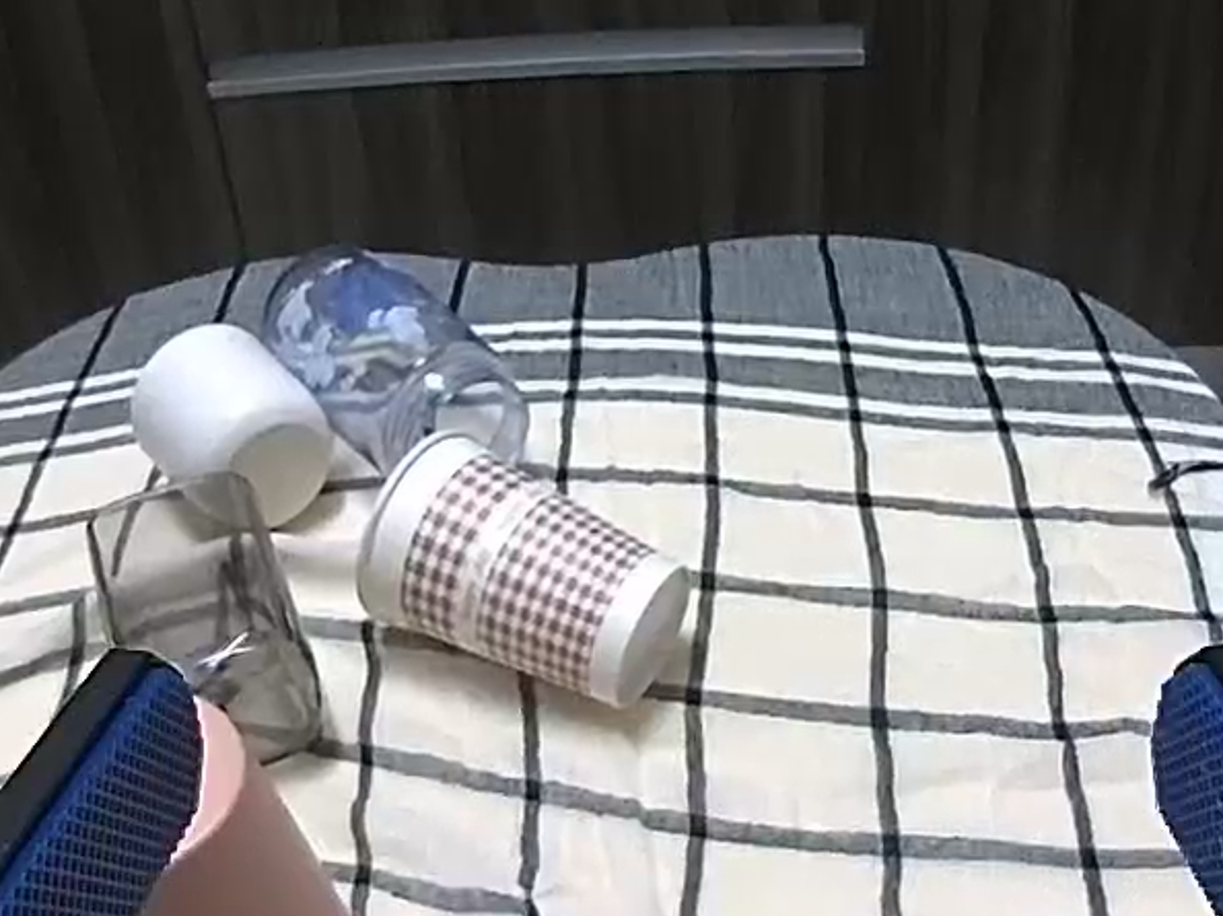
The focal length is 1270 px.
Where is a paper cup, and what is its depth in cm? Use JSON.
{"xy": [478, 554], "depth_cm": 39.6}
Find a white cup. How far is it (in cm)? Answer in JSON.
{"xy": [217, 406], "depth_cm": 46.3}
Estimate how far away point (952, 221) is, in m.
1.157
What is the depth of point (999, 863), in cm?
34.4
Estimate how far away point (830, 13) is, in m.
1.059
